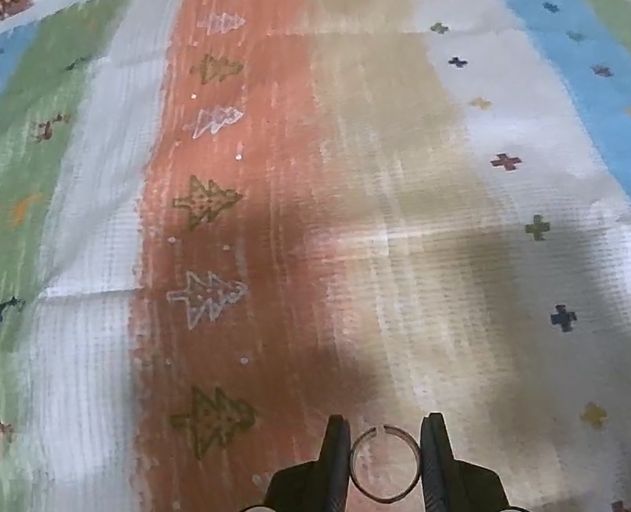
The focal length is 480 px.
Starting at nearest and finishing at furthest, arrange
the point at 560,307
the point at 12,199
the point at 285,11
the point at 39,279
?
1. the point at 560,307
2. the point at 39,279
3. the point at 12,199
4. the point at 285,11

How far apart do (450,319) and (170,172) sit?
194 millimetres

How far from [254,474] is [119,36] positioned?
0.398 metres

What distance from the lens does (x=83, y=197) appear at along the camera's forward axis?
293 mm

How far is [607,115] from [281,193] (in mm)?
262

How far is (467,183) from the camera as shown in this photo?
0.283 metres

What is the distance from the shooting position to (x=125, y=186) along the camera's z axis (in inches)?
11.53

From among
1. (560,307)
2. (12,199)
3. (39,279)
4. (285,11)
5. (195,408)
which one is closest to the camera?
(195,408)

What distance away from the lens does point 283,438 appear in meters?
0.209

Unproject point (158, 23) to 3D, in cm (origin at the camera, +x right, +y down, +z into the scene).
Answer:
(-15.2, -22.0, 39.9)

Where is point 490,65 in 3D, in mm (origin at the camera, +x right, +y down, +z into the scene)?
(134, -157, 349)

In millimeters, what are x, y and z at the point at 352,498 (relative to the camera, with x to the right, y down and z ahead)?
(14, 107, 193)

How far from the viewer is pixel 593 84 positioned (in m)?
0.343

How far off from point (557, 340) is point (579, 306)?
0.027m

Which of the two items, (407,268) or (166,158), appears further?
(166,158)

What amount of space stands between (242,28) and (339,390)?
1.039ft

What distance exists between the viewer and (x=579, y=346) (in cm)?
22.6

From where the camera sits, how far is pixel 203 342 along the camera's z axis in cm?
23.6

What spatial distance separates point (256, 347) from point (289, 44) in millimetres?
253

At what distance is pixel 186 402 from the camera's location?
0.718 ft

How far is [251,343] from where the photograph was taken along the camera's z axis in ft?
0.773

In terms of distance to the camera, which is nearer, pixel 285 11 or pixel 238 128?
pixel 238 128

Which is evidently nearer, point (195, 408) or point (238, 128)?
point (195, 408)
